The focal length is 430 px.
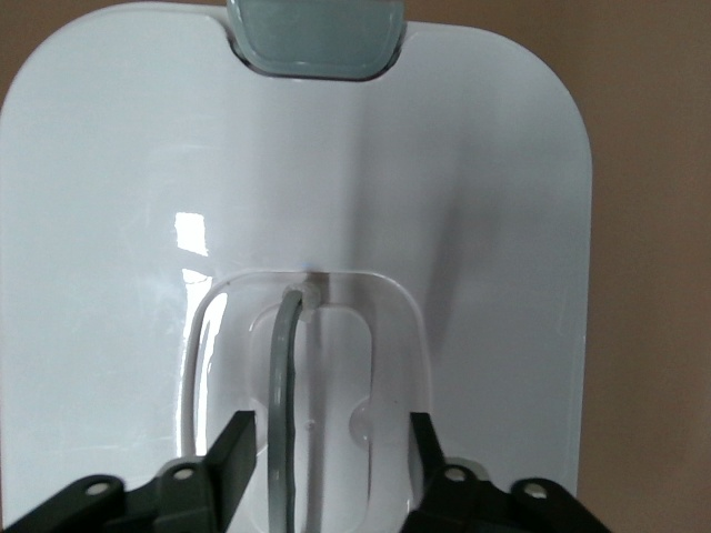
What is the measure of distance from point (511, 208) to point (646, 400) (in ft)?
0.84

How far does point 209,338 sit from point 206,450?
0.05 metres

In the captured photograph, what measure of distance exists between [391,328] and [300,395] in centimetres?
5.3

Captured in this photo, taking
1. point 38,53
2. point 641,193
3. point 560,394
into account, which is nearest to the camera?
point 38,53

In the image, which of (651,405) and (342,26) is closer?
(342,26)

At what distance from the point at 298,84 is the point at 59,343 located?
158mm

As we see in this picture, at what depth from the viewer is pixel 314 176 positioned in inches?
7.72

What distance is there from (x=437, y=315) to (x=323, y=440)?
81 mm

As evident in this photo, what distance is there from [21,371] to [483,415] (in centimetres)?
21.7

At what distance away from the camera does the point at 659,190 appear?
0.34 m

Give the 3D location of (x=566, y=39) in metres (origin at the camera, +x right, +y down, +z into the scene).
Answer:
(0.155, -0.174, 0.319)

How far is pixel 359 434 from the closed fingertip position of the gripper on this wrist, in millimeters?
50

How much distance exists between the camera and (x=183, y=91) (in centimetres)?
19.0

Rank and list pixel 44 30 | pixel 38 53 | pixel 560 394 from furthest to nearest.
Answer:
pixel 44 30, pixel 560 394, pixel 38 53

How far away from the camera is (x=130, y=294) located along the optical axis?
0.20 metres

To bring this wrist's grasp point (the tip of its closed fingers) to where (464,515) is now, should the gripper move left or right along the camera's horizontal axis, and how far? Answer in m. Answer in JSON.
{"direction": "right", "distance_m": 0.034}

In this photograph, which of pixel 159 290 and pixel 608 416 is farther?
pixel 608 416

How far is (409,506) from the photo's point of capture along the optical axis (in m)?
0.21

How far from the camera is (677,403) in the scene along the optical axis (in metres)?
0.35

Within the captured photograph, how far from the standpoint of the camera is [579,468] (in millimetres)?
349

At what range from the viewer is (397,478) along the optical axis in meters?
0.21

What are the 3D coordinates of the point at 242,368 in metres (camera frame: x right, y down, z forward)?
(-0.054, 0.045, 0.202)

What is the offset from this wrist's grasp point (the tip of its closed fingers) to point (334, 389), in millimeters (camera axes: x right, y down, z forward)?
(-1, -6, 41)

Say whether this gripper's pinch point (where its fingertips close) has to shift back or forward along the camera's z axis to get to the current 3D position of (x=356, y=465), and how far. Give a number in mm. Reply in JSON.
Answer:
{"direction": "forward", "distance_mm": 47}

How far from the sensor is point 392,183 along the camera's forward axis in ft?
0.65

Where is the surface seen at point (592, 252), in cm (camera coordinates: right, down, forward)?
(18.3, -1.5, 33.5)

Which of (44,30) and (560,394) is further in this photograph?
(44,30)
